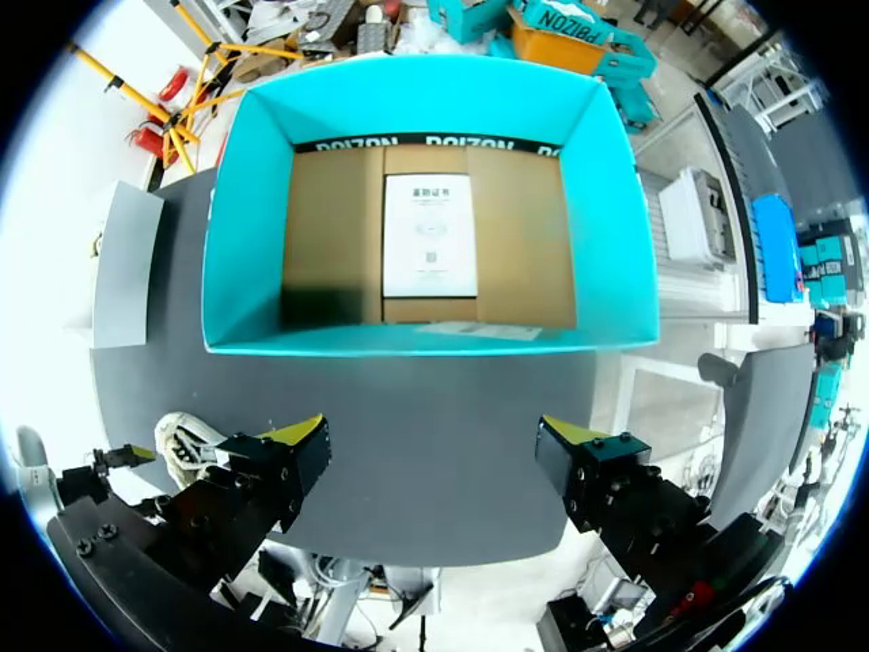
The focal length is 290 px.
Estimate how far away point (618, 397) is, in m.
0.511
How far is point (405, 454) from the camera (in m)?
0.352
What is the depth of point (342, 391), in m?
0.349
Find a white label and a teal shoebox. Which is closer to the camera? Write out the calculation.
White label: pixel (429, 245), depth ~ 34.8 cm
Teal shoebox: pixel (367, 102), depth ~ 25.5 cm
Comparison: 25.5 < 34.8
Closer: teal shoebox
